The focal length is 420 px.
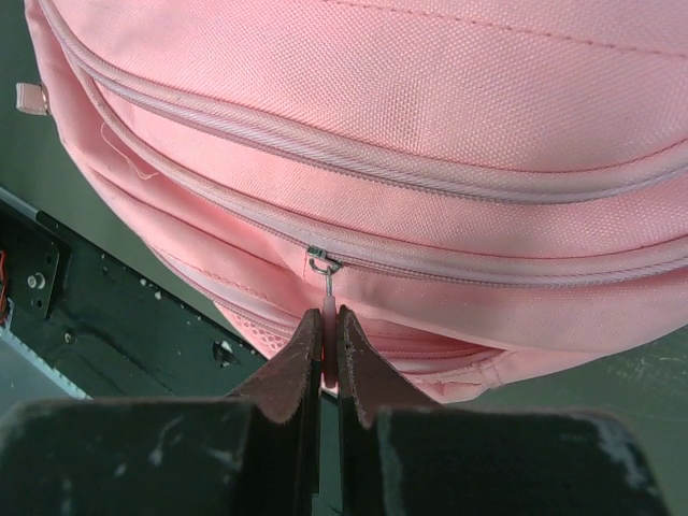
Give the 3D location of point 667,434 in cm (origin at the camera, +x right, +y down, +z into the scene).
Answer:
(15.1, 8.2, 19.4)

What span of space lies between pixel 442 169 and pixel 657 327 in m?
0.091

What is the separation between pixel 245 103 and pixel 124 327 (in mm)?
261

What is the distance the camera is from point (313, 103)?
0.113 m

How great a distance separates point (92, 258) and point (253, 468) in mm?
351

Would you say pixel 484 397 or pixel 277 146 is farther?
pixel 484 397

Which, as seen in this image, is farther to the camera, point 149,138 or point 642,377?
point 642,377

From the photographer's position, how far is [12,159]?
14.16 inches

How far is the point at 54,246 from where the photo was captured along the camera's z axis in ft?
1.081

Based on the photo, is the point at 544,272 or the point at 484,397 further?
the point at 484,397

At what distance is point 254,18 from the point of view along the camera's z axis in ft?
0.363

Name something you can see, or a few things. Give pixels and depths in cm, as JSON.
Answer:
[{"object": "bag", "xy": [430, 108], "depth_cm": 10.4}]

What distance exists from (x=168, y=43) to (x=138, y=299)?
0.760 feet

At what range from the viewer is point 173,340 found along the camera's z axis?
0.302 meters

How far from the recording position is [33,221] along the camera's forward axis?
347 millimetres

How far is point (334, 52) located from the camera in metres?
0.104

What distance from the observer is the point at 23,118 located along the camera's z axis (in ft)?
1.140

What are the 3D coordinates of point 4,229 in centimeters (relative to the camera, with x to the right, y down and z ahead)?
(-28.8, -2.6, 35.1)
